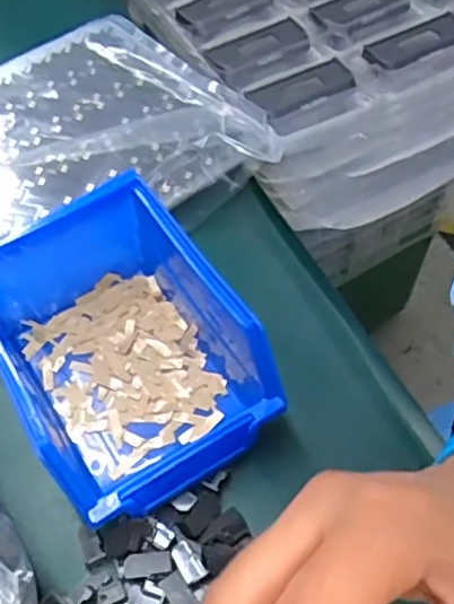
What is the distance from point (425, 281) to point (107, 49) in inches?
39.18

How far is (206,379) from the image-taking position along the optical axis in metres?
0.358

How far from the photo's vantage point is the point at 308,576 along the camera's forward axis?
16.3 cm

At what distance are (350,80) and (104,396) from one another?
0.284 meters

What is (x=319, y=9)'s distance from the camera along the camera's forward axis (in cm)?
53.3

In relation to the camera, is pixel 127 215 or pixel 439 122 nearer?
pixel 127 215

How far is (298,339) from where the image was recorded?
1.228ft

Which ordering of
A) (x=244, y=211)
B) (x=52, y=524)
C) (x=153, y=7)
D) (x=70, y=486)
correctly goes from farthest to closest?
1. (x=153, y=7)
2. (x=244, y=211)
3. (x=52, y=524)
4. (x=70, y=486)

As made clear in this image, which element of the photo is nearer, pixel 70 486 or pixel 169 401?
pixel 70 486

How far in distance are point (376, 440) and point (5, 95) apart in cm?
34.0

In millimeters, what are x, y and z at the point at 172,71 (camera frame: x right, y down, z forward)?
(-39, -160, 481)

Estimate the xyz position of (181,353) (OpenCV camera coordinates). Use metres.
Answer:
(-0.025, 0.028, 0.367)

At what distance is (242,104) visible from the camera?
1.470 feet

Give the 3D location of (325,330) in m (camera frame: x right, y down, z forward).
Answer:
(0.054, 0.016, 0.372)

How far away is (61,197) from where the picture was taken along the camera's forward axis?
0.422 meters

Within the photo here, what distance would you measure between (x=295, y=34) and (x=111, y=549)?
1.290 ft

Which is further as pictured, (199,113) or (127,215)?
(199,113)

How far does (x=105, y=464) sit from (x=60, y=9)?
0.412 m

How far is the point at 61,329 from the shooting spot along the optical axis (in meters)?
0.379

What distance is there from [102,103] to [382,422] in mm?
286

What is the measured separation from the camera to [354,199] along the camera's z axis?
1.659ft

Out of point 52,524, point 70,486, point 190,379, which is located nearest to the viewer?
point 70,486

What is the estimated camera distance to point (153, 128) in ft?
1.465
